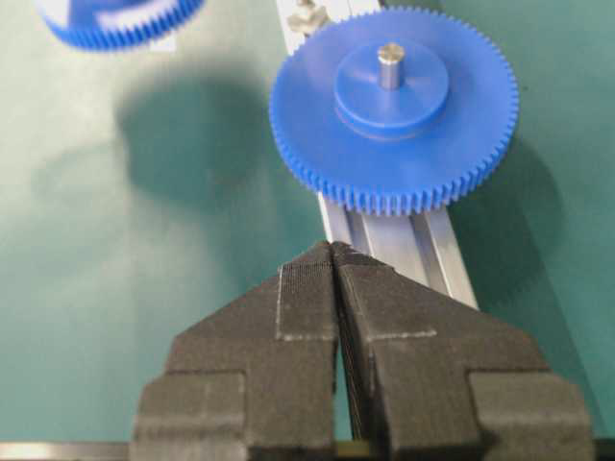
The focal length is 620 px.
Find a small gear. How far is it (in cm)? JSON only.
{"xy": [382, 149], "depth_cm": 28.8}
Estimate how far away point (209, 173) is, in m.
0.361
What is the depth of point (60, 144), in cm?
38.4
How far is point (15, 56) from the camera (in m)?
0.427
